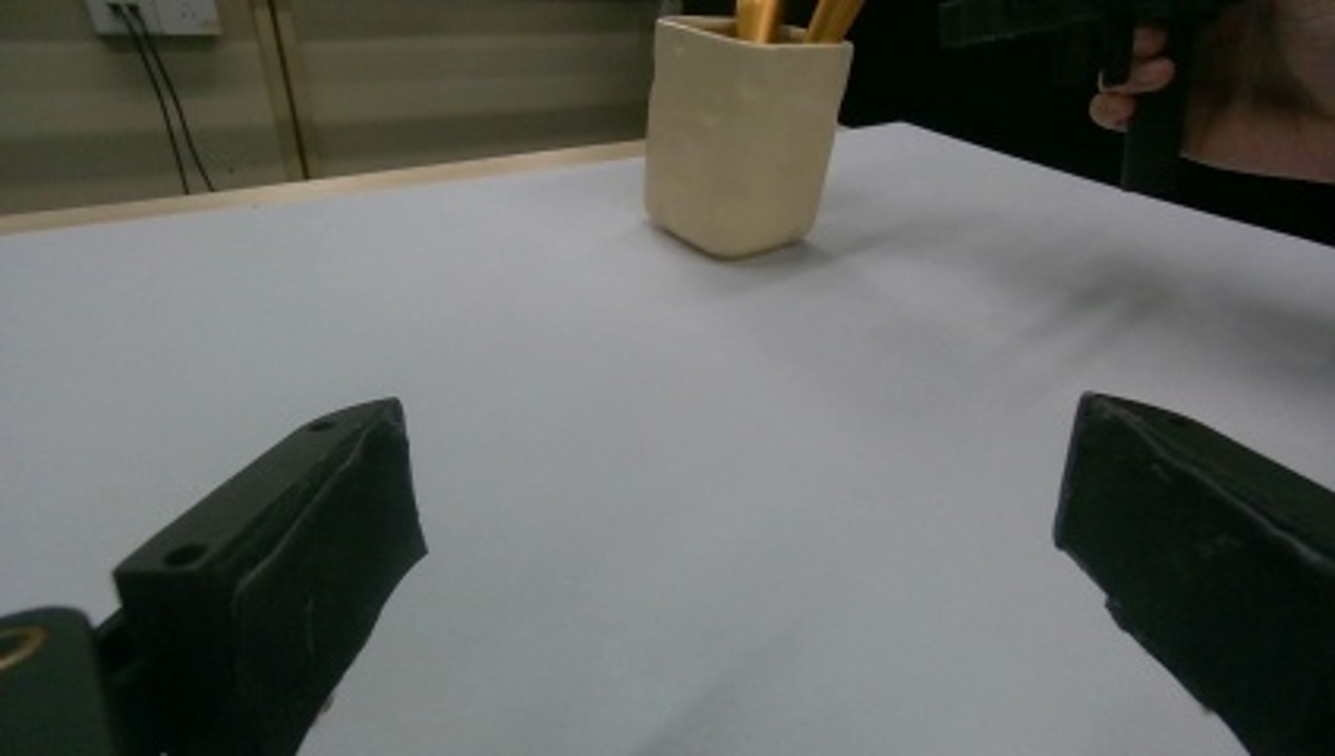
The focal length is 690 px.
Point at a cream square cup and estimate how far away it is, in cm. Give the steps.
Position in the image: (744, 96)
Edge pixels: (724, 257), (753, 45)
Span in the image = sqrt((753 - 724)**2 + (257 - 45)**2) = 214 px
True span ~ 10.3 cm
Distance = focal length * true span / span in the image = 690 * 10.3 / 214 = 33.2 cm
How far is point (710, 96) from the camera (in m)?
0.327
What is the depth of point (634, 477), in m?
0.224
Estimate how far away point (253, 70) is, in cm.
122.8
